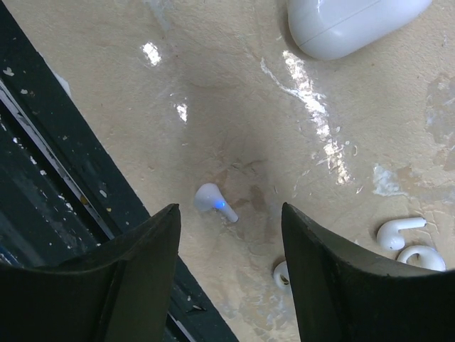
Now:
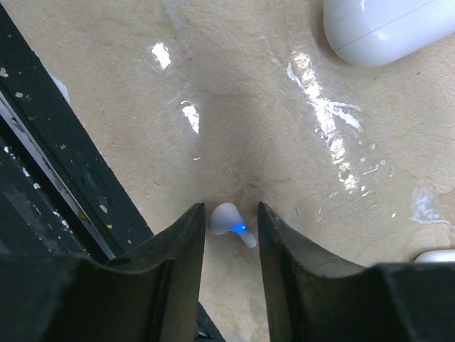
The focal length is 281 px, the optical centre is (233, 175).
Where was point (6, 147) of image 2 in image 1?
[15, 138]
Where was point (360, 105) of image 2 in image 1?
[325, 93]
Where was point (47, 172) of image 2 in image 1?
[51, 161]
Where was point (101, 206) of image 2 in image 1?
[101, 191]
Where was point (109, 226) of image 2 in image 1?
[109, 210]
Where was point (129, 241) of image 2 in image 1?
[127, 223]
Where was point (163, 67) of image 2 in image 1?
[153, 64]
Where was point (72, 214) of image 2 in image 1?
[75, 198]
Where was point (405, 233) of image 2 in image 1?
[370, 205]
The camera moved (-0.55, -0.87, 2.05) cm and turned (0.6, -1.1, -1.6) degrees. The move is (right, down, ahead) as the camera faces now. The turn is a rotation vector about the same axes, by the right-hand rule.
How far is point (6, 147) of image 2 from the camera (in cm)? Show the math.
Match in image 1: (15, 138)
Lens distortion: small
With the camera's turn undone = (15, 138) rotated by (-0.6, 1.1, 1.6) degrees = (25, 136)
Shift in x = 25 − 6 = 19 px
Pixels from centre = 25 − 233 = -208 px
Depth = (focal length × move right − pixels from centre × move ahead) ÷ shift = (281 × (-0.55) − (-208) × 2.05) ÷ 19 = (-154.55 − (-426.4)) ÷ 19 = 271.85 ÷ 19 = 14.3 cm
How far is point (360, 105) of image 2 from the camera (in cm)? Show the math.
Match in image 1: (325, 93)
Lens distortion: small
With the camera's turn undone = (325, 93) rotated by (-0.6, 1.1, 1.6) degrees = (333, 98)
Shift in x = 333 − 360 = -27 px
Pixels from centre = 333 − 233 = 100 px
Depth = (focal length × move right − pixels from centre × move ahead) ÷ shift = (281 × (-0.55) − 100 × 2.05) ÷ (-27) = (-154.55 − 205) ÷ (-27) = -359.55 ÷ (-27) = 13.3 cm
